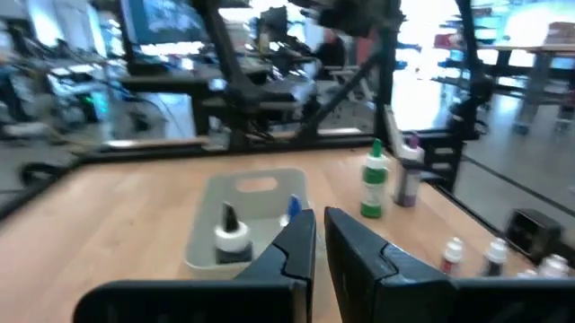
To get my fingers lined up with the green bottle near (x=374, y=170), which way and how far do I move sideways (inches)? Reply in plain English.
Relative to the jaws, the side-to-side position of the green bottle near (x=374, y=170) is 4.4 in right.
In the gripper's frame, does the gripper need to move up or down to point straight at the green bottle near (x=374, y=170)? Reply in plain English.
To aim directly at the green bottle near (x=374, y=170), the end effector must shift, in its own frame, down.
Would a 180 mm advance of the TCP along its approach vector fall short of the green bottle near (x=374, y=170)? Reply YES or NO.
YES
